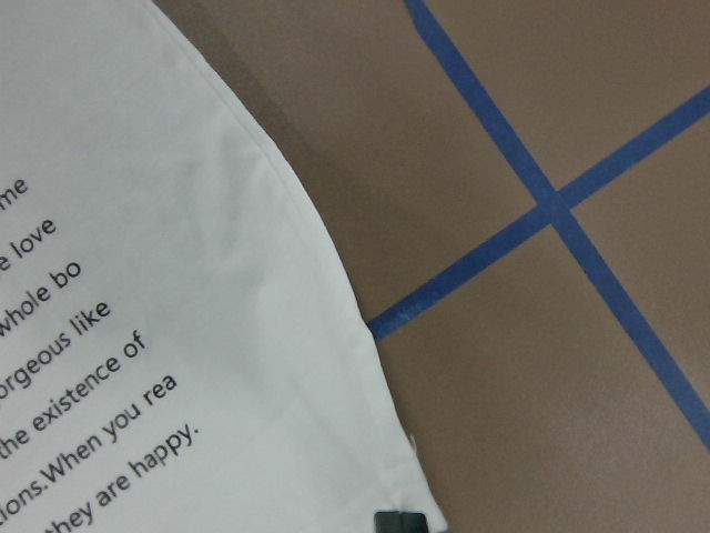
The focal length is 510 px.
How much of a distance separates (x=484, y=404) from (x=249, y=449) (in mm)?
105

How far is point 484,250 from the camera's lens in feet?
0.749

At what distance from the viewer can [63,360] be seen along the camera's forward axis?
0.228 meters

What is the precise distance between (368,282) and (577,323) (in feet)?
0.309

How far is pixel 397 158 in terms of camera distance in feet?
0.753

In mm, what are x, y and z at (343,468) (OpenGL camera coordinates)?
(-5, -85, -215)

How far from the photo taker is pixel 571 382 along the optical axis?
0.745ft

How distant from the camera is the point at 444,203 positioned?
0.229 meters

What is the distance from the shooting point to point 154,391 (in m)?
0.226

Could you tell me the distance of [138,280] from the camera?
22.7 centimetres

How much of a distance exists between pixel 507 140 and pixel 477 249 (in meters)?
0.050

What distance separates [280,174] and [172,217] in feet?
0.169

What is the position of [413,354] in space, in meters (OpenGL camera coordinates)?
(0.025, -0.040, -0.229)

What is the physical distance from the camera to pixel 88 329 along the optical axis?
22.8cm

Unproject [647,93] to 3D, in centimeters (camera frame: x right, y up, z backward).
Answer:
(12.8, 7.5, -22.5)

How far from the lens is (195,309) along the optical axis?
22.6 centimetres

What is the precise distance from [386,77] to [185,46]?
0.090 metres

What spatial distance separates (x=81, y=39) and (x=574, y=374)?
0.267m
